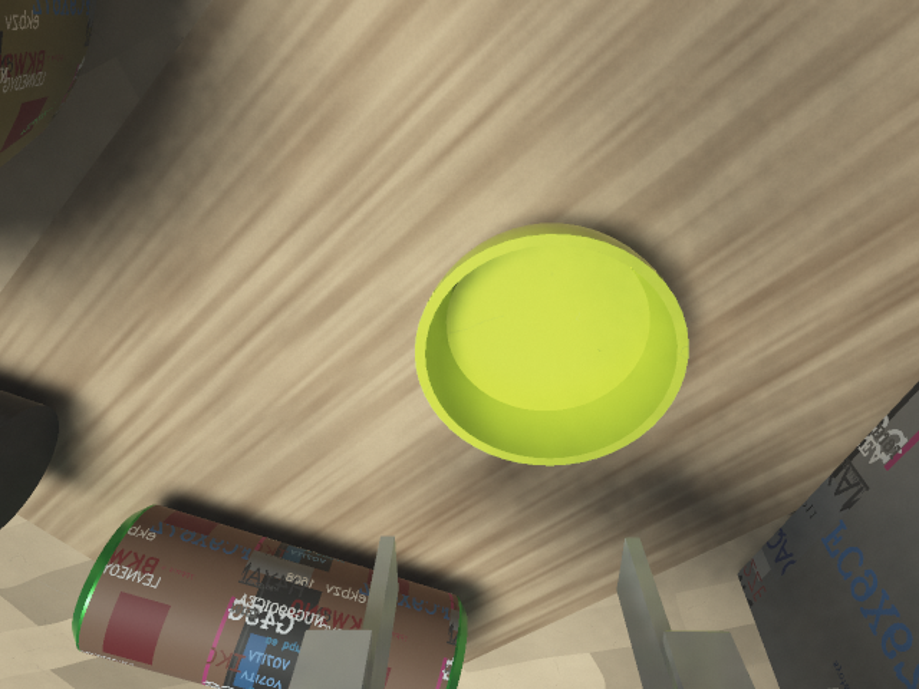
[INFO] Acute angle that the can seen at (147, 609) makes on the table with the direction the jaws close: 20 deg
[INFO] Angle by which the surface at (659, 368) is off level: 80 deg
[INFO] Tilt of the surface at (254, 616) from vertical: 34 deg
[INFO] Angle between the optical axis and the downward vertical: 31 deg
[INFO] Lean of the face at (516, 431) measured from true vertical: 11 deg
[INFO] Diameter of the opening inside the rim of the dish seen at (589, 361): 68 mm
